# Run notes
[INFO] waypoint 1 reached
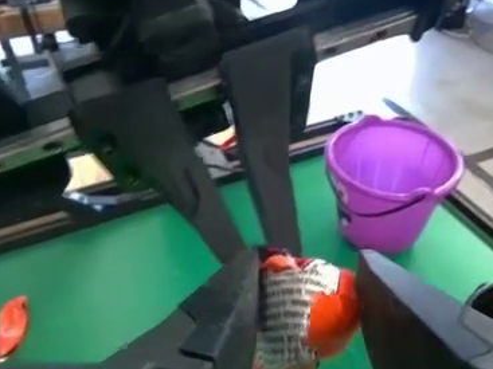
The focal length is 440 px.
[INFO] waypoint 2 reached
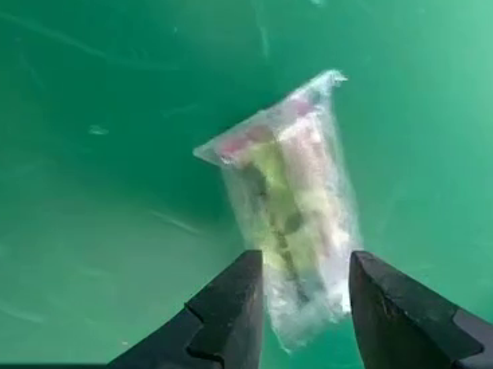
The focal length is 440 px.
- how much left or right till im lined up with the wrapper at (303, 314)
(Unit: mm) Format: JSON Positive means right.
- {"right_mm": -3}
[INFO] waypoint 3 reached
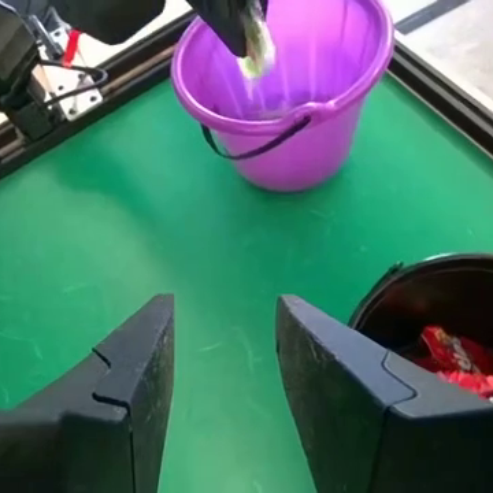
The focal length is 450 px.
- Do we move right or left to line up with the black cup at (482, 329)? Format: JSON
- {"value": "right"}
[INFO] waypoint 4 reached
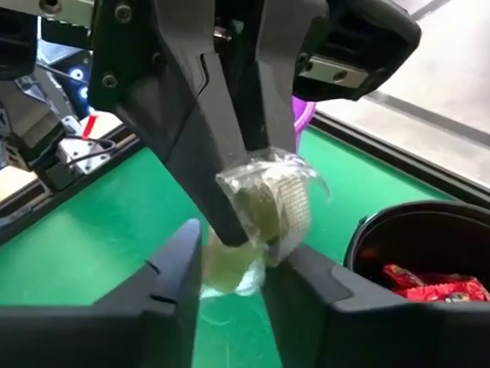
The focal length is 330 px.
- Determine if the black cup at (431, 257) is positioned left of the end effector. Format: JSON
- {"value": false}
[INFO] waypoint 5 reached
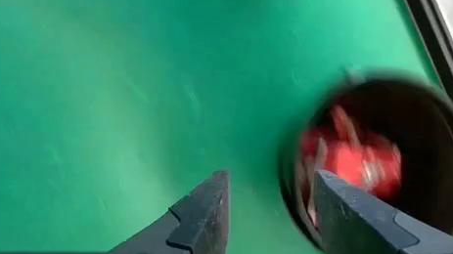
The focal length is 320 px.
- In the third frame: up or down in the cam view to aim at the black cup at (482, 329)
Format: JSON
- {"value": "down"}
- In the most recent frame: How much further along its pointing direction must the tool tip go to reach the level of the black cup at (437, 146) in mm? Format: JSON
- {"value_mm": 154}
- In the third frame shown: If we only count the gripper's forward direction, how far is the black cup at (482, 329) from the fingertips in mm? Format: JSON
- {"value_mm": 163}
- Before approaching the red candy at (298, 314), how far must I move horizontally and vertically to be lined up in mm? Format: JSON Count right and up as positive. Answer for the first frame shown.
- {"right_mm": -6, "up_mm": -5}
